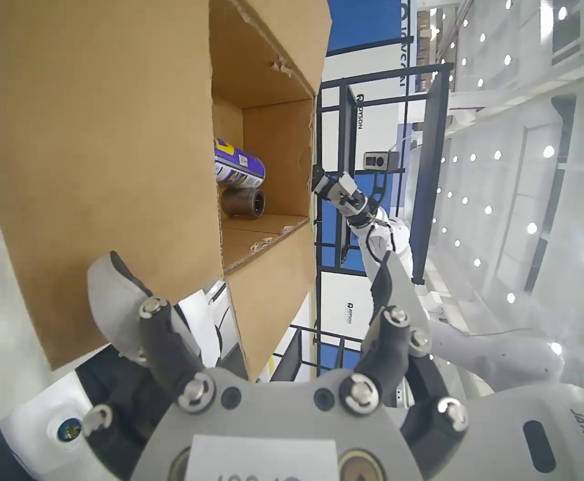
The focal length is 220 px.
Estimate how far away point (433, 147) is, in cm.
77.7
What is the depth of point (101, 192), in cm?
10.2
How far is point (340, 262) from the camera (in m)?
1.012
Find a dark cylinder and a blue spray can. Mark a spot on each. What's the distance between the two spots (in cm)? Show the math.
Dark cylinder: at (242, 204), depth ≈ 40.9 cm
Blue spray can: at (236, 163), depth ≈ 34.3 cm
Gap in the image plane ≈ 5.3 cm
Depth gap = 40.9 - 34.3 = 6.6 cm
Total distance = √(gap in the image plane² + depth gap²) = √(5.3² + 6.6²) = 8.5 cm
